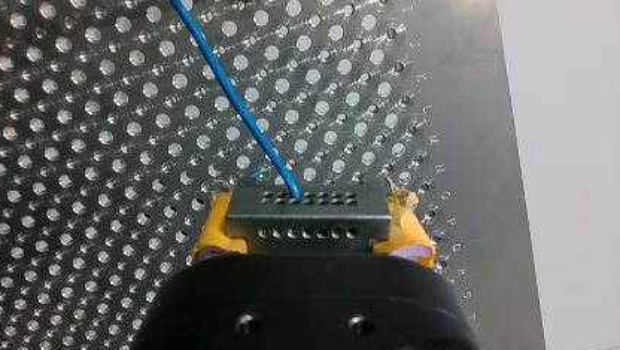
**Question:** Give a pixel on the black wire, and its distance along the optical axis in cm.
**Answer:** Not in the image

**Question:** Let me know the depth of point (198, 167). Roughly is fine.
**Answer:** About 30 cm

**Question:** Report the depth value at point (468, 227). Roughly is fine.
**Answer:** About 31 cm

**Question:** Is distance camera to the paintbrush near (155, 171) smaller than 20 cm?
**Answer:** Not in frame

**Question:** distance camera the perforated metal bench near (82, 183)
Roughly is fine.
**Answer:** About 30 cm

